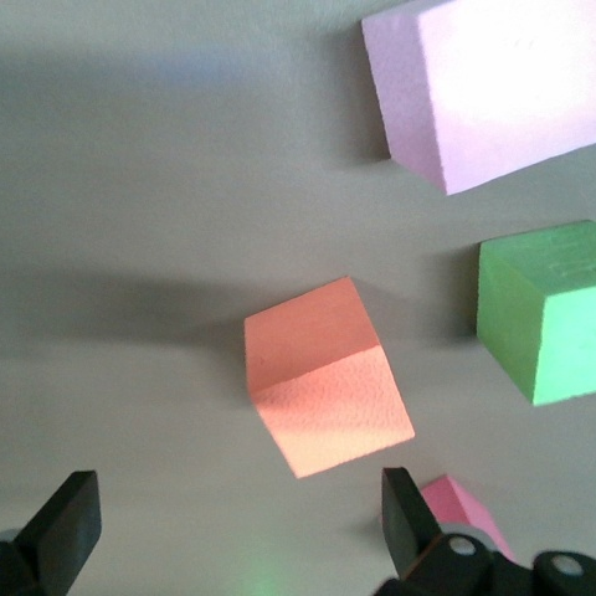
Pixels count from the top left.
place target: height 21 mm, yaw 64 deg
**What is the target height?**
The target height is 21 mm.

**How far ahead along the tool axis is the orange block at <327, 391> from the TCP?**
46 millimeters

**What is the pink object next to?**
The pink object is next to the right-hand black gripper finger.

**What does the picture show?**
Several coloured blocks lie on a plain grey surface, with black gripper fingers at the bottom edge.

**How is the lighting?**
Uneven, with bright glare and soft shadows.

